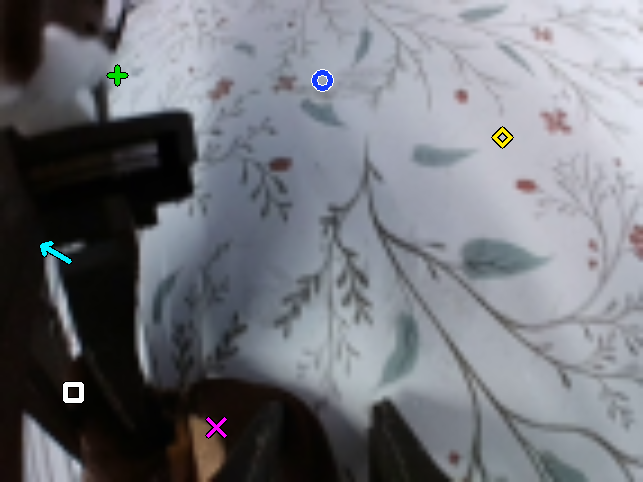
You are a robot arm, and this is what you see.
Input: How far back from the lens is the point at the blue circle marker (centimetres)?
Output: It's roughly 16 cm from the lens.
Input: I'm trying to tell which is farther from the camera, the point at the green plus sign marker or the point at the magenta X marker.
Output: It's the point at the green plus sign marker.
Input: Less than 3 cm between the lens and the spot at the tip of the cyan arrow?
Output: no
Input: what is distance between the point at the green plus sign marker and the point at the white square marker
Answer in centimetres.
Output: ~31 cm
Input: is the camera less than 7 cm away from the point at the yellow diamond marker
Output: no
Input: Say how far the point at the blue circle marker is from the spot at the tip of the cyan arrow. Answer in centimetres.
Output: My estimate is 14 cm.
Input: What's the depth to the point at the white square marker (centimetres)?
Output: About 8 cm.
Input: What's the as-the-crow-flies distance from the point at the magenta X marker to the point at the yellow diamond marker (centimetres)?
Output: Approximately 15 cm.
